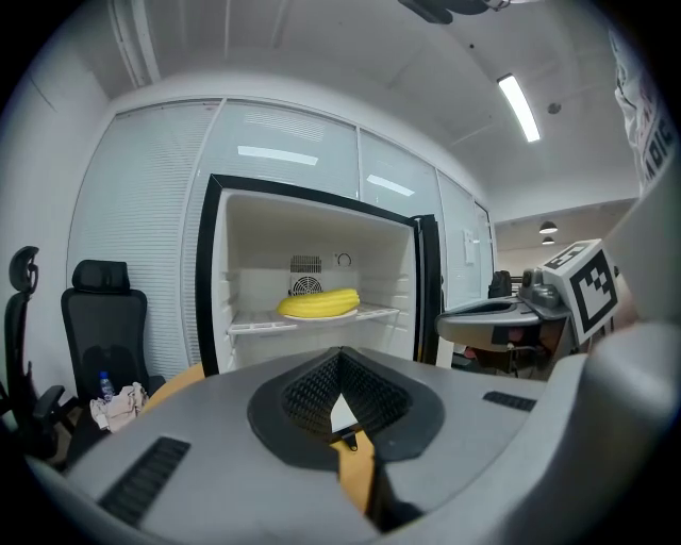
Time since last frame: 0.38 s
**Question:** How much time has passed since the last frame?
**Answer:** 0.38 s have passed since the last frame.

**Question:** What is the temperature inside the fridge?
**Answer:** Can't tell from the photo.

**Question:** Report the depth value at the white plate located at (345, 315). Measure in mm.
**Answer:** Roughly 286 mm from the viewpoint.

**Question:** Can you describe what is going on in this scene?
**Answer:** A gripper faces a small open fridge that has something long and yellow, resembling bananas, on a plate on its shelf. Black office chairs stand to the left, and glass partitions with blinds are behind the fridge. On the right is another gripper-like device with a black and white marker cube.

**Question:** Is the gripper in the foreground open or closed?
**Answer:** It looks closed.

